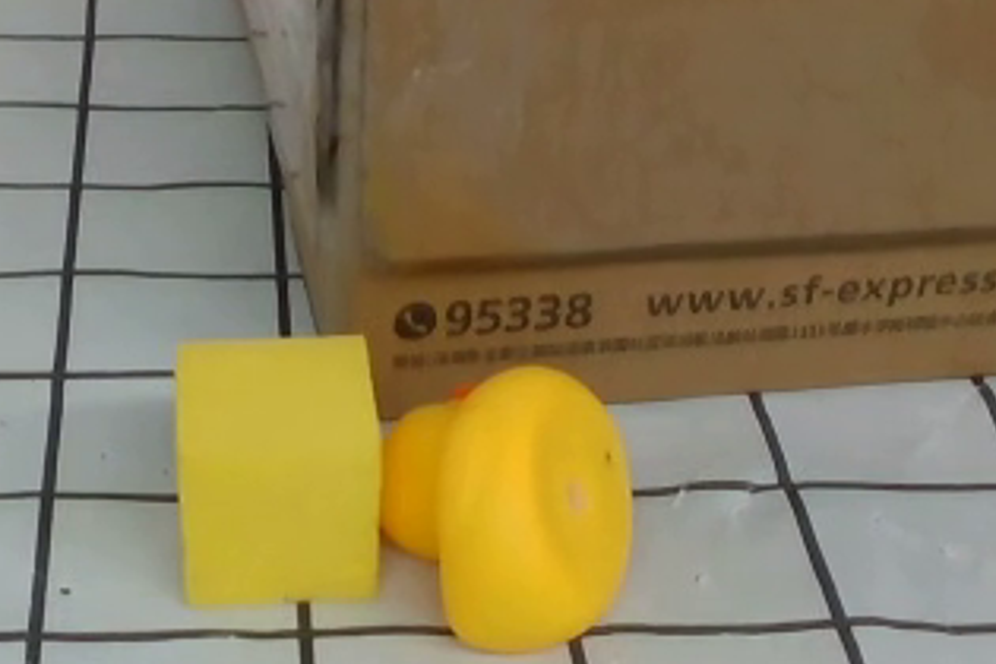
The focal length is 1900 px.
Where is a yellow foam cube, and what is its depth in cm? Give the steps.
Pixel: (279, 428)
Opposite edges: (274, 339), (285, 598)
Size in pixels = sqrt((285 - 274)**2 + (598 - 339)**2) = 259 px
Real size ~ 4.7 cm
Depth = focal length * real size / size in pixels = 1900 * 4.7 / 259 = 34.5 cm
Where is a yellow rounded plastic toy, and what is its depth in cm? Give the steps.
Pixel: (504, 479)
Opposite edges: (467, 395), (569, 640)
Size in pixels = sqrt((569 - 467)**2 + (640 - 395)**2) = 265 px
Real size ~ 4.6 cm
Depth = focal length * real size / size in pixels = 1900 * 4.6 / 265 = 33.0 cm
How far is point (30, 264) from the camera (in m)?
0.434
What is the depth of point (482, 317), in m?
0.371
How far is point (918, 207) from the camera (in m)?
0.368
